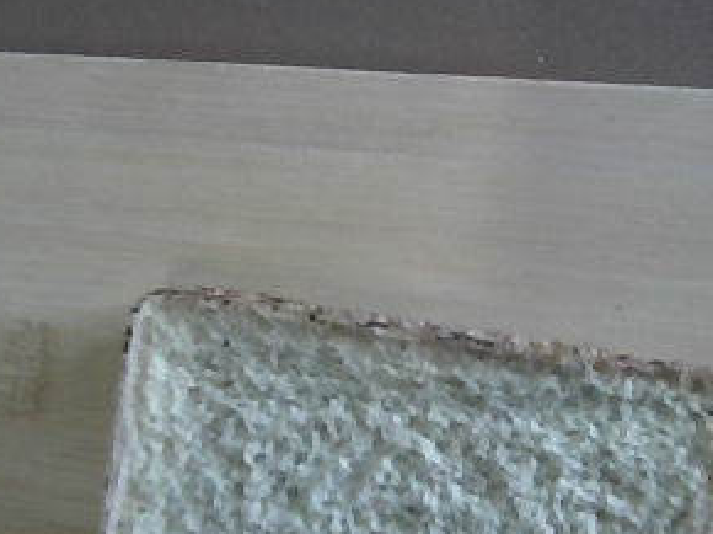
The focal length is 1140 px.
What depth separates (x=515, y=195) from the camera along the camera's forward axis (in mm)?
212

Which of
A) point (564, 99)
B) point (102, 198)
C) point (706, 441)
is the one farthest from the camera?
point (102, 198)

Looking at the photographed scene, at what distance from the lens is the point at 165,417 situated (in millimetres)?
209

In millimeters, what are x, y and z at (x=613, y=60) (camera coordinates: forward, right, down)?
(220, 50, -41)

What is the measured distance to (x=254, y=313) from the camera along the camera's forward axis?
20.5cm

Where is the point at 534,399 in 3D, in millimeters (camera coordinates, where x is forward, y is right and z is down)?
(192, 30, 23)

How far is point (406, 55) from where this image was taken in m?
0.23

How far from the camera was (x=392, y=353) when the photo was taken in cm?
19.8

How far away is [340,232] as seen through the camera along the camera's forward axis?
220mm

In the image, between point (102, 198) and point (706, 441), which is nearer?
point (706, 441)

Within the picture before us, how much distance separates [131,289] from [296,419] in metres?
0.05

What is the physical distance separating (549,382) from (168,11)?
0.386ft

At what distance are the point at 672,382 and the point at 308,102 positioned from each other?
90mm

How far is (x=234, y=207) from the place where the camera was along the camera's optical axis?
0.743ft

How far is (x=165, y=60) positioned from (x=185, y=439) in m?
0.08

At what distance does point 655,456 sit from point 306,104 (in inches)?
3.77

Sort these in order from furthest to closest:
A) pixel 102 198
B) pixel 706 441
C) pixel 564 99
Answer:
pixel 102 198
pixel 564 99
pixel 706 441

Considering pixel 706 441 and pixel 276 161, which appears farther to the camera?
pixel 276 161

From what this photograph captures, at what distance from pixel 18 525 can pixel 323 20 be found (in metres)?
0.12

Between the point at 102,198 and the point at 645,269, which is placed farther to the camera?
the point at 102,198

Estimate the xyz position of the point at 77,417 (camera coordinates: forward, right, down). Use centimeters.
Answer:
(23.0, -5.5, 3.0)

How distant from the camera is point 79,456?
0.23 m

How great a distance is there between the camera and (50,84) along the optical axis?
9.48 inches
